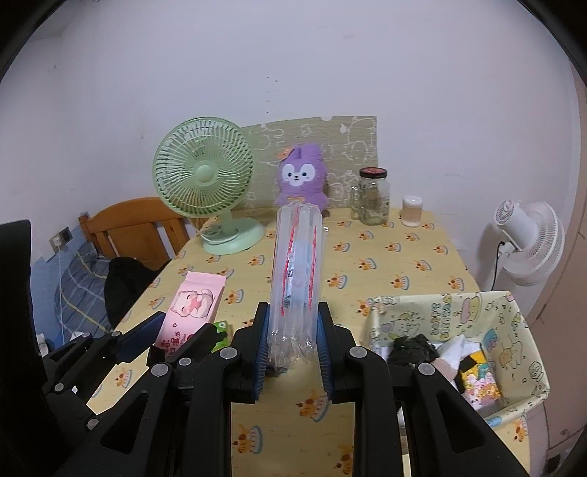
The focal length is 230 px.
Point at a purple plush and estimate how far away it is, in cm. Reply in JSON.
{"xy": [302, 171], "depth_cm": 55.2}
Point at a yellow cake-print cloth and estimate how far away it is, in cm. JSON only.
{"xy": [292, 433], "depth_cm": 19.2}
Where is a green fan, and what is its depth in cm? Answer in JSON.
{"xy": [204, 161], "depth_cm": 37.6}
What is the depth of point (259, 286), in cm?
41.7
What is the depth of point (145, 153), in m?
0.650
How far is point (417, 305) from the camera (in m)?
0.211
